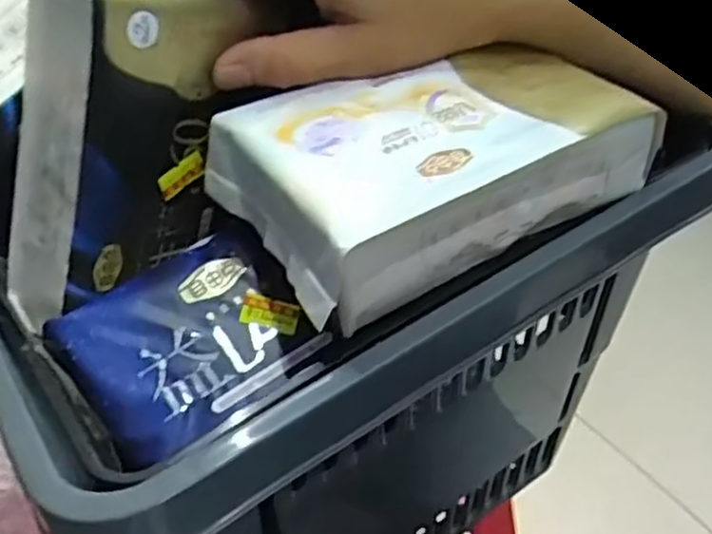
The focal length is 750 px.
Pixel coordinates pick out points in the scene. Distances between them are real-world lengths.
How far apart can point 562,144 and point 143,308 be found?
163mm

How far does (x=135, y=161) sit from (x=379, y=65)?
0.324ft

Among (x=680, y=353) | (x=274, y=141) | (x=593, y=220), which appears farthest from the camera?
(x=680, y=353)

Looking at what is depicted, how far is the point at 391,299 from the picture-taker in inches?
10.05

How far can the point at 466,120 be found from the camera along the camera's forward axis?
0.269 meters

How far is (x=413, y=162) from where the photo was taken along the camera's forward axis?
248mm

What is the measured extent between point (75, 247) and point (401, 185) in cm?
13.1

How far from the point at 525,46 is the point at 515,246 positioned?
0.083m

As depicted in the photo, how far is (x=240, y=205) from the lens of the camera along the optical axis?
0.280 m

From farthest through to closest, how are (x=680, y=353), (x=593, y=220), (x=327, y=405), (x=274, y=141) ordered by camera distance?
(x=680, y=353) → (x=593, y=220) → (x=274, y=141) → (x=327, y=405)

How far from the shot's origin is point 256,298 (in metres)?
0.288

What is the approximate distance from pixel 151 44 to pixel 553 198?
153 millimetres

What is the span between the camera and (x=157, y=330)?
27.8cm

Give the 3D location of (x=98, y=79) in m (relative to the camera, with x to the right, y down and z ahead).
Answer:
(-0.088, -0.064, 0.254)

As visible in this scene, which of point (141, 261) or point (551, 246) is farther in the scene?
point (141, 261)

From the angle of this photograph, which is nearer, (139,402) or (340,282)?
(340,282)

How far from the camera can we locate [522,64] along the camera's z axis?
29.4cm

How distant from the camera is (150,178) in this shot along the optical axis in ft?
0.944

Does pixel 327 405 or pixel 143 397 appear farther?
pixel 143 397

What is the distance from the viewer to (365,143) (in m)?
0.258

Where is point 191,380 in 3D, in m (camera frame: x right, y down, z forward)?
(-0.060, 0.042, 0.275)

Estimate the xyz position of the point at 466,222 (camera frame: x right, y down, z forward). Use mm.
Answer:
(38, -15, 258)

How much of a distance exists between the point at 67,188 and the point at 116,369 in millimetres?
70
